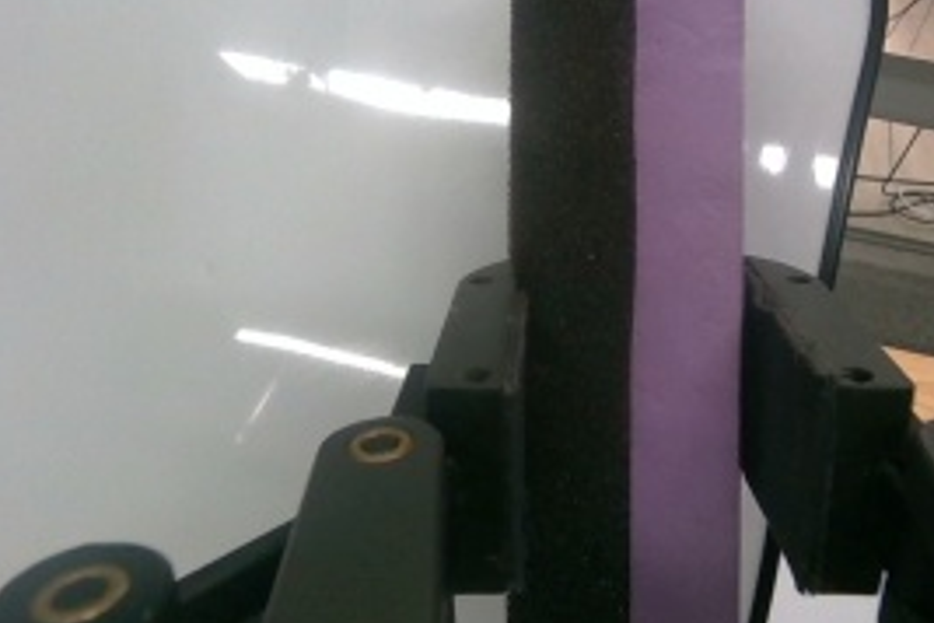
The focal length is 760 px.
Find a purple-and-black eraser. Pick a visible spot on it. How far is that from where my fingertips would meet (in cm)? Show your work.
Where the fingertips would meet: pixel (625, 323), depth: about 11.2 cm
Purple-and-black eraser: pixel (627, 211), depth: about 9.2 cm
Forward = object depth - fingertip depth = 9.2 - 11.2 = -2.0 cm
Right of the fingertips: about -0.1 cm
Down from the fingertips: about -1.5 cm
Distance = sqrt(forward^2 + right^2 + down^2) = sqrt((-2.0)^2 + (-0.1)^2 + (-1.5)^2) = 2.5 cm
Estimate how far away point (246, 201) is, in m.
0.158
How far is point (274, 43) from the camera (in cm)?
16.1
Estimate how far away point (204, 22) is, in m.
0.163
